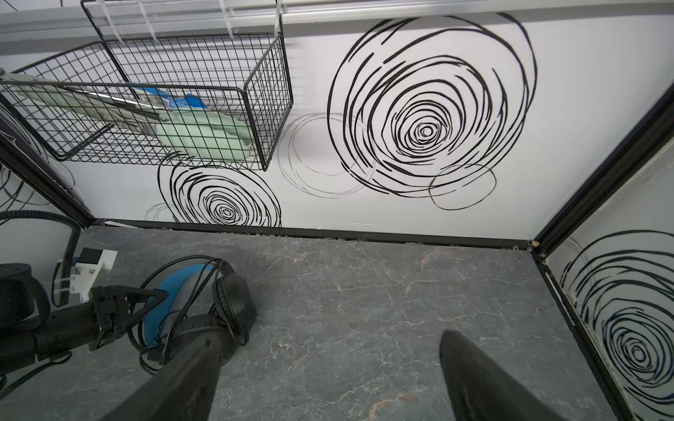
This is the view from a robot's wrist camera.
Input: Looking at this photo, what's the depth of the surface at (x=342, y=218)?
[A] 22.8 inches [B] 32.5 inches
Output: [A] 22.8 inches
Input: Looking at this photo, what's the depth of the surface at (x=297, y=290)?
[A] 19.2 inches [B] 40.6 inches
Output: [A] 19.2 inches
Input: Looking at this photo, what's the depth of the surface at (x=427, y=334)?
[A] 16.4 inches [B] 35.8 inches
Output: [A] 16.4 inches
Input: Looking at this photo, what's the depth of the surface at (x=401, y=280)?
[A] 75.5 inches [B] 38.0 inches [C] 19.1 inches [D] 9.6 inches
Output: [C] 19.1 inches
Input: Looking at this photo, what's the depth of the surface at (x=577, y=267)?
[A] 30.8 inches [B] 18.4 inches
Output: [B] 18.4 inches
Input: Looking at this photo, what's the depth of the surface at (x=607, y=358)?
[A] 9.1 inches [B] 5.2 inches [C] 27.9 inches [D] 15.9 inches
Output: [D] 15.9 inches
